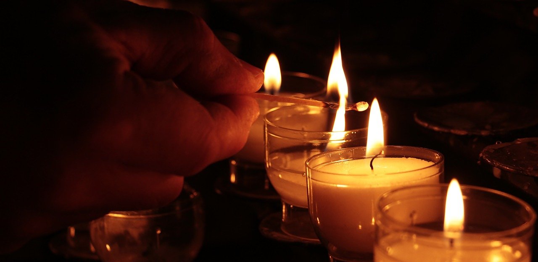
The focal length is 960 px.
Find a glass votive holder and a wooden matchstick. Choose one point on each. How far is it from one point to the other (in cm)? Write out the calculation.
Glass votive holder: at (299, 147), depth ≈ 42.8 cm
Wooden matchstick: at (309, 101), depth ≈ 39.8 cm
Gap in the image plane ≈ 2.0 cm
Depth gap = 42.8 - 39.8 = 3.0 cm
Straight-line distance = √(gap in the image plane² + depth gap²) = √(2.0² + 3.0²) = 3.6 cm
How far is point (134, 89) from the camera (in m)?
0.331
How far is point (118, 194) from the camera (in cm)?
35.1
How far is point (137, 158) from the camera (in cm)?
33.6
